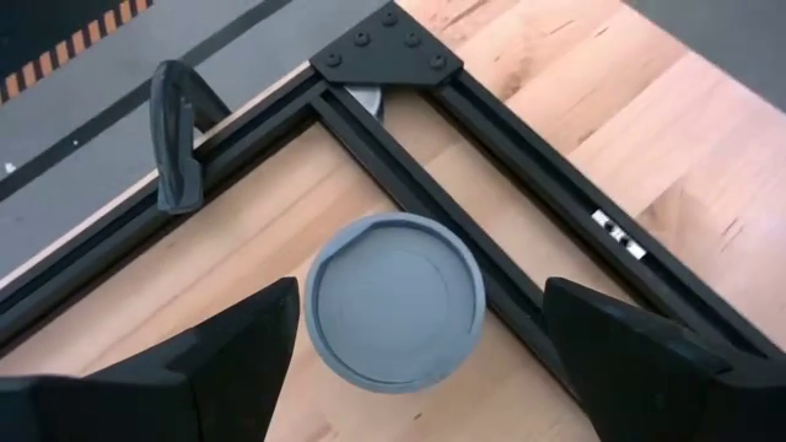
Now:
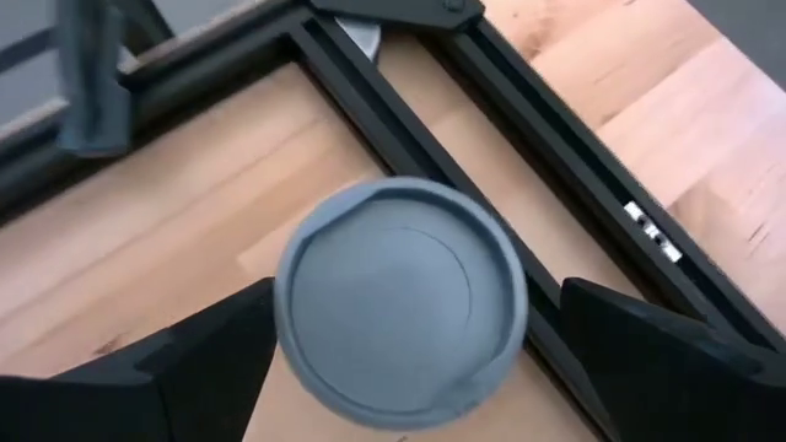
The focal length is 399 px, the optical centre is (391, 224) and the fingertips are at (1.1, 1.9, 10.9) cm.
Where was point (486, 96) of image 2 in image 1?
[472, 133]
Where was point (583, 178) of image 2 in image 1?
[554, 194]
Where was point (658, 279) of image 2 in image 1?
[628, 275]
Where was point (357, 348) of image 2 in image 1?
[368, 338]
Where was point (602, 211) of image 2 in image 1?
[573, 221]
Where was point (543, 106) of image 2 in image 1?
[520, 136]
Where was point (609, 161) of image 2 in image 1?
[580, 176]
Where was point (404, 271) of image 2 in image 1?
[399, 280]
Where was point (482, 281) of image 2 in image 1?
[456, 287]
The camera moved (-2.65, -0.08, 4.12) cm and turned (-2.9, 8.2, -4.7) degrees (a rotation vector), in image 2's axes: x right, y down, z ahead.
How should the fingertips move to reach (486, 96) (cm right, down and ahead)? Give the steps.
Same point in image 1: (472, 133)
Lens distortion: small
Corrected for the turn = (472, 133) rotated by (2.9, -8.2, 4.7) degrees = (422, 118)
Disparity in x = 422 - 486 = -64 px
Pixels from centre = 422 - 391 = 31 px
Depth = (focal length × move right - pixels from centre × move ahead) / disparity = (399 × (-2.65) - 31 × 4.12) / (-64) = (-1057.35 - 127.72) / (-64) = -1185.07 / (-64) = 18.5 cm
Right of the camera = (x - centre x) × depth / focal length = (486 - 391) × 18.5 / 399 = 4.4 cm
Down from the camera = (y - centre y) × depth / focal length = (96 - 224) × 18.5 / 399 = -5.9 cm
From the fingertips = (right, down, depth) - fingertips = (4.4, -5.9, 18.5) - (1.1, 1.9, 10.9) = (3.3, -7.8, 7.6) cm
Between the fingers? no
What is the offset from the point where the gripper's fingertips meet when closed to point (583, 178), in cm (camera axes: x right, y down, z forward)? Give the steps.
Same point in image 1: (554, 194)
Lens distortion: small
Corrected for the turn = (554, 194) rotated by (2.9, -8.2, 4.7) degrees = (494, 186)
Disparity in x = 494 - 583 = -89 px
Pixels from centre = 494 - 391 = 103 px
Depth = (focal length × move right - pixels from centre × move ahead) / disparity = (399 × (-2.65) - 103 × 4.12) / (-89) = (-1057.35 - 424.36) / (-89) = -1481.71 / (-89) = 16.6 cm
Right of the camera = (x - centre x) × depth / focal length = (583 - 391) × 16.6 / 399 = 8.0 cm
Down from the camera = (y - centre y) × depth / focal length = (178 - 224) × 16.6 / 399 = -1.9 cm
From the fingertips = (right, down, depth) - fingertips = (8.0, -1.9, 16.6) - (1.1, 1.9, 10.9) = (6.9, -3.8, 5.7) cm
Between the fingers? no
